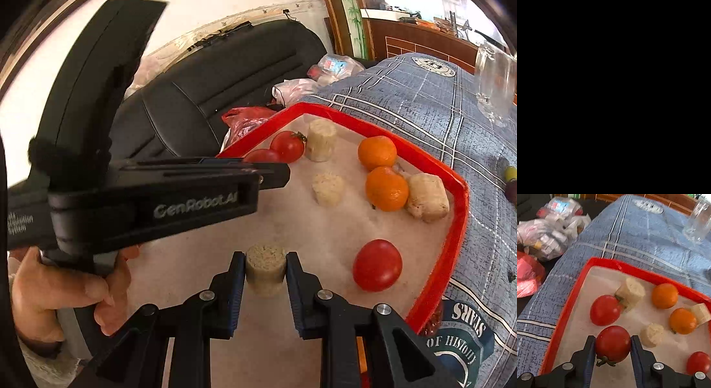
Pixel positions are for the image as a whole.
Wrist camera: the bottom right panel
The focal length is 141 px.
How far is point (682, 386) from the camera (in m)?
0.063
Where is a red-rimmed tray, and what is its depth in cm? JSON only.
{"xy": [642, 272], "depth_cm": 17.9}
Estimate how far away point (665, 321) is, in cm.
17.3
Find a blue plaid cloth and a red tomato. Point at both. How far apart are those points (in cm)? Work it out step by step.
Blue plaid cloth: at (631, 229), depth ~ 29.4 cm
Red tomato: at (612, 347), depth ~ 10.2 cm
Offset across the image ~ 21.1 cm
Depth offset = 29.4 - 10.2 = 19.2 cm
Total distance = sqrt(offset across the image**2 + depth offset**2) = sqrt(21.1**2 + 19.2**2) = 28.5 cm
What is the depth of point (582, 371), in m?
0.076
